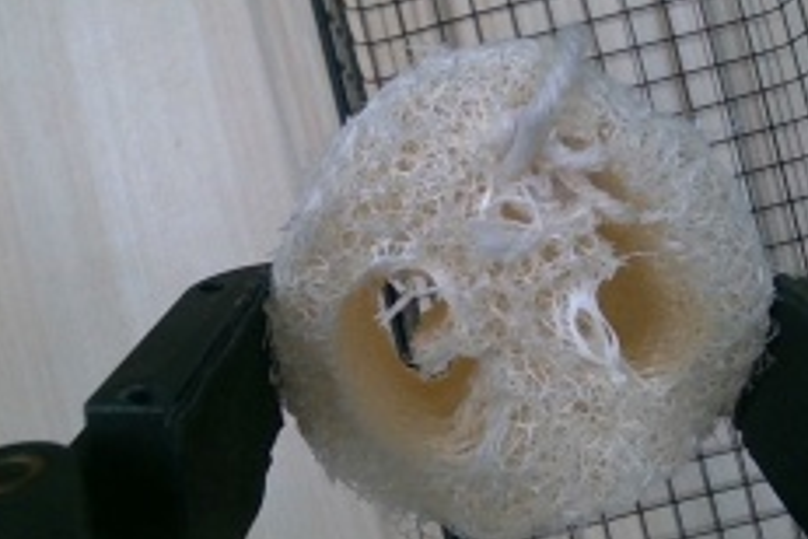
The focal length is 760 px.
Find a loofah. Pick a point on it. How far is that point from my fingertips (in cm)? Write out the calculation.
Where the fingertips would meet: at (496, 303), depth ≈ 11.2 cm
Loofah: at (515, 306), depth ≈ 7.5 cm
Forward = object depth − fingertip depth = 7.5 − 11.2 = -3.7 cm
Right of the fingertips ≈ -0.1 cm
Down from the fingertips ≈ -0.2 cm
Straight-line distance = √(forward² + right² + down²) = √((-3.7)² + (-0.1)² + (-0.2)²) = 3.7 cm
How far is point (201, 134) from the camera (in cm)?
27.2
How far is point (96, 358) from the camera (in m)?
0.273
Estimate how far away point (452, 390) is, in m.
0.081
